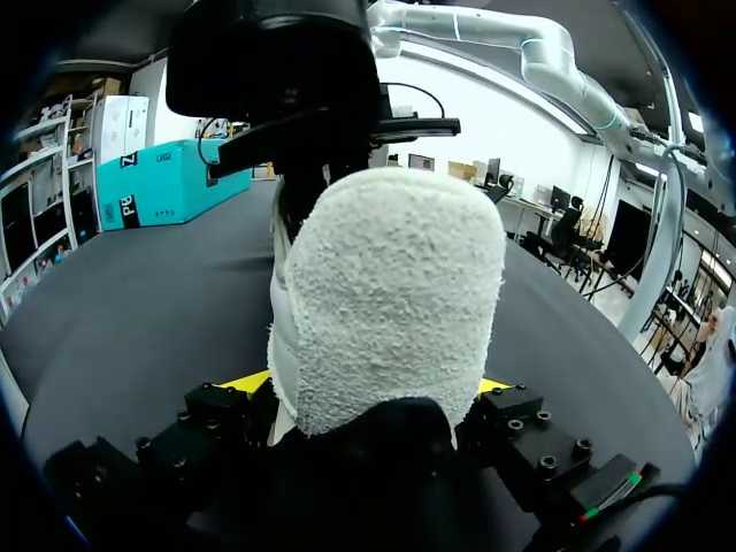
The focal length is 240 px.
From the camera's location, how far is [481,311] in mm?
58

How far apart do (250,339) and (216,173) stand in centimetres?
11.1

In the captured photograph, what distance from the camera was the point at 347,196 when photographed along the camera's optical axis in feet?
0.17

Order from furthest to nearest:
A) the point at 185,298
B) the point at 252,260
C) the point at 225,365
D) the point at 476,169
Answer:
the point at 476,169, the point at 252,260, the point at 185,298, the point at 225,365

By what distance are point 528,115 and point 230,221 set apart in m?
4.50

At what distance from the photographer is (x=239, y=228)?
1.116ft

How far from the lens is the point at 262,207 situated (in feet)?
1.51

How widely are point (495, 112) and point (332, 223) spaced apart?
4.08 meters

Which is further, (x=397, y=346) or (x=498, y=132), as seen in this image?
(x=498, y=132)

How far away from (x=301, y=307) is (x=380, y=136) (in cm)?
9.1

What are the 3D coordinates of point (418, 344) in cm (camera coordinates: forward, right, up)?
(5.8, 1.3, -1.5)

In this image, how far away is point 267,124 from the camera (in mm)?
89

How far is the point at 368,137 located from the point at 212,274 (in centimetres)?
20.7

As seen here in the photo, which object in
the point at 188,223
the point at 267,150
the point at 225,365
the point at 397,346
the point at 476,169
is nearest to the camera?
the point at 397,346

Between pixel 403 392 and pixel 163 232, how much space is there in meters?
0.45

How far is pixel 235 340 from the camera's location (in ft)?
0.49

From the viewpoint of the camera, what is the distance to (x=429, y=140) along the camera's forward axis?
2.79 m

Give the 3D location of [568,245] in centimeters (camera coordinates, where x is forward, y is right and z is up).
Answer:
(215.8, 246.4, 44.4)

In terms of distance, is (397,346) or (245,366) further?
(245,366)

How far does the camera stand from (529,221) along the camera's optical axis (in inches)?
135.69

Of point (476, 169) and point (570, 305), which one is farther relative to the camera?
point (476, 169)

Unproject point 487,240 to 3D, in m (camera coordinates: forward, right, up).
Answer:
(0.054, 0.030, 0.010)

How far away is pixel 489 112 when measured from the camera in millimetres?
2588
